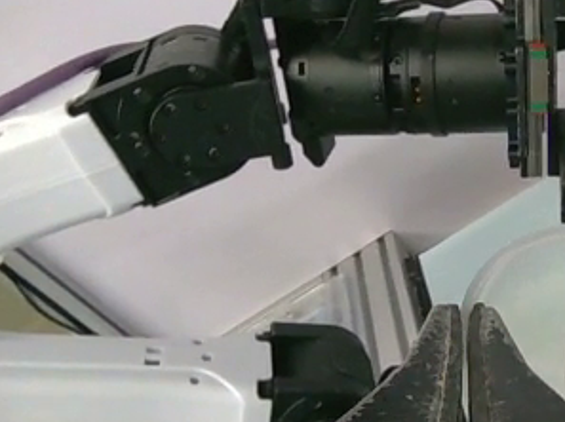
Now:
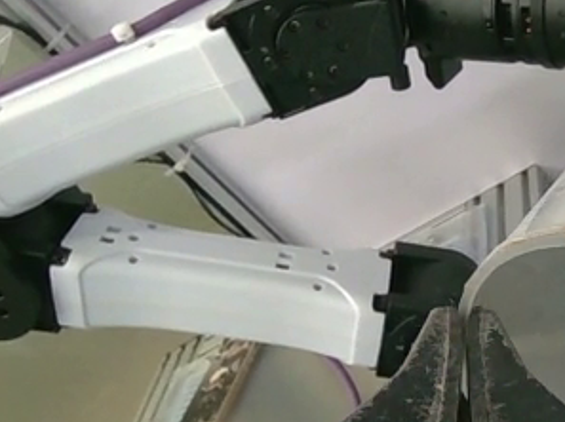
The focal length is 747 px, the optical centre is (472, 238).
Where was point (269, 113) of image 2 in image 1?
[139, 201]
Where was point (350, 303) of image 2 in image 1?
[233, 392]
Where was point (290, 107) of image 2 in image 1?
[163, 193]
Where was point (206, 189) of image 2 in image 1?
[39, 287]
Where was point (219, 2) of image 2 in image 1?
[75, 87]
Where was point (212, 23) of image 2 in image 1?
[73, 109]
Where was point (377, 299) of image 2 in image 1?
[262, 385]
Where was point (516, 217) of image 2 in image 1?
[379, 287]
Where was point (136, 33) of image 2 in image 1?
out of view
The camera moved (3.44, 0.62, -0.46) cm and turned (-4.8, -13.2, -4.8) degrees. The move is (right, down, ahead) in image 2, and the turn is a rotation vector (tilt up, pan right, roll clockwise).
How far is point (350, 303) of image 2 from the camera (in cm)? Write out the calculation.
Same point in image 1: (233, 392)
Lens distortion: small
Without the rotation = (233, 392) rotated by (4.8, 13.2, 4.8) degrees = (406, 310)
Shift in x = 406 − 350 = 56 px
Pixels from centre = 406 − 472 = -66 px
Depth = (focal length × move right − pixels from centre × move ahead) ÷ shift = (747 × 3.44 − (-66) × (-0.46)) ÷ 56 = (2569.68 − 30.36) ÷ 56 = 2539.32 ÷ 56 = 45.3 cm
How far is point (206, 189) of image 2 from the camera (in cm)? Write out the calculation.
Same point in image 1: (39, 287)
Lens distortion: too large to triangulate
Depth ≈ 78.3 cm
